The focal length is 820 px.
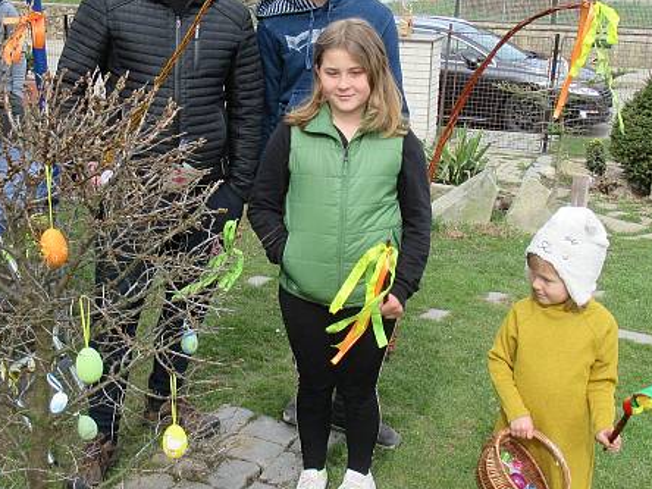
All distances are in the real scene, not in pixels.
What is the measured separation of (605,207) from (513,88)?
9.55 feet

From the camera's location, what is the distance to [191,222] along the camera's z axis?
6.63ft

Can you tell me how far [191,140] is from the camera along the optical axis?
2.88 m

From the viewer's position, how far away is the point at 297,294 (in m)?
2.76

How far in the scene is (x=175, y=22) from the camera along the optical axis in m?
2.78

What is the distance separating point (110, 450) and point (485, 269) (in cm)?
339

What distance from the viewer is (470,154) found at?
7416 millimetres

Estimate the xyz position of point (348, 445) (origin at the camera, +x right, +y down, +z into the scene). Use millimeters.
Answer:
(83, 742, 3060)

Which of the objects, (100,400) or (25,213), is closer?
(25,213)

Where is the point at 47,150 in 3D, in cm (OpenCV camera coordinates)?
(-59, -20, 175)

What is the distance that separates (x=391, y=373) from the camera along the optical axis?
13.5 feet

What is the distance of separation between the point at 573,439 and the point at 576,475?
0.39 ft

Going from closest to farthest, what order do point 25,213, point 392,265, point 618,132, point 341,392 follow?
point 25,213 < point 392,265 < point 341,392 < point 618,132

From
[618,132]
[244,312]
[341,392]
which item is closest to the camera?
[341,392]

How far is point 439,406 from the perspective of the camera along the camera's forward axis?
12.5 feet

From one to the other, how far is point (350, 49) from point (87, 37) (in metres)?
0.90

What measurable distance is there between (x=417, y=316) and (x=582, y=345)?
2410 millimetres

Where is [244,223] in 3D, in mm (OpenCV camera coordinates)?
(-588, -149, 5923)

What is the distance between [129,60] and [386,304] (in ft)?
3.93

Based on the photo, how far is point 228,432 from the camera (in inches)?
138

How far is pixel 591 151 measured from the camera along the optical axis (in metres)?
8.30

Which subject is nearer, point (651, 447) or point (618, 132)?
point (651, 447)

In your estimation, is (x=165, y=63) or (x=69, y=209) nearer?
(x=69, y=209)
